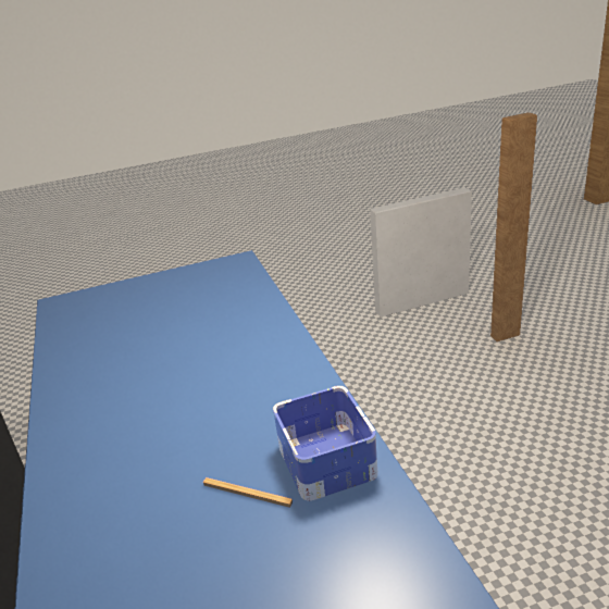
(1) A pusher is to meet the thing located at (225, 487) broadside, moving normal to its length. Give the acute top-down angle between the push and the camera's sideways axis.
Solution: 64°
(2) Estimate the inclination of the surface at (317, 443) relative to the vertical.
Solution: 90°
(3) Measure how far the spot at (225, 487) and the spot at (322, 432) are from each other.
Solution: 18.6 centimeters
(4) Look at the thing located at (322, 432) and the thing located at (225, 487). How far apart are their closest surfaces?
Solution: 1.6 centimeters
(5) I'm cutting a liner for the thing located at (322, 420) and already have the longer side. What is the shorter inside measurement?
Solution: 11.5 centimeters
